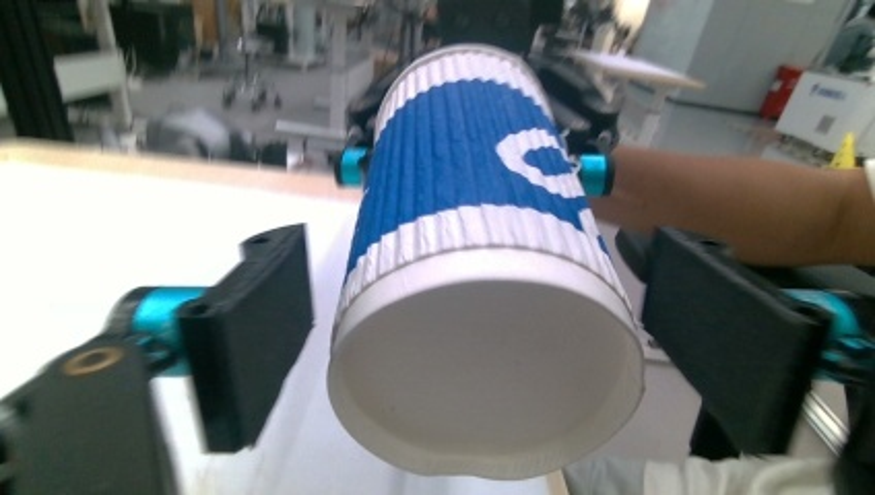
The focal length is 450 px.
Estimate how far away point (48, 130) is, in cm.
108.0
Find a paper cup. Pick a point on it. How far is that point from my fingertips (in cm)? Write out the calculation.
Where the fingertips would meet: at (477, 254), depth ≈ 11.2 cm
Paper cup: at (483, 368), depth ≈ 8.1 cm
Forward = object depth - fingertip depth = 8.1 - 11.2 = -3.1 cm
Right of the fingertips ≈ -0.2 cm
Down from the fingertips ≈ 2.0 cm
Straight-line distance = √(forward² + right² + down²) = √((-3.1)² + (-0.2)² + 2.0²) = 3.7 cm
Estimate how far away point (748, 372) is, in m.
0.074
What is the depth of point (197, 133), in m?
1.722
